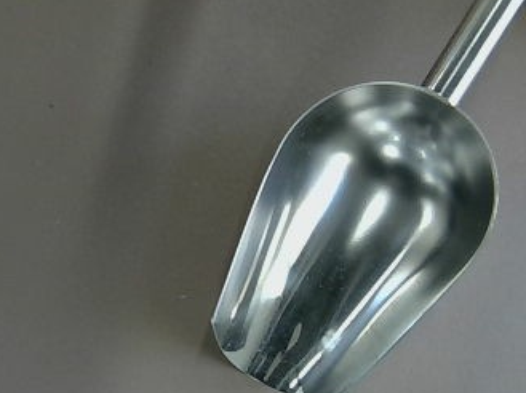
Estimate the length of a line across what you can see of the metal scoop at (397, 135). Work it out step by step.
Physical size ≈ 8.2 cm
Edge pixels: (329, 96), (496, 191)
Size in pixels = √((496 − 329)² + (191 − 96)²) = 192 px
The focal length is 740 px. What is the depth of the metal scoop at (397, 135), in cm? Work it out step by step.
Distance = focal length × physical size ÷ size in pixels = 740 × 8.2 ÷ 192 = 31.6 cm
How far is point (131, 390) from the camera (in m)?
0.347
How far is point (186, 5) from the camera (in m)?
0.356
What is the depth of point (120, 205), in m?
0.351
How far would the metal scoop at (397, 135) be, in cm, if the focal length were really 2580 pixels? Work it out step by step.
Distance = focal length × physical size ÷ size in pixels = 2580 × 8.2 ÷ 192 = 110.2 cm
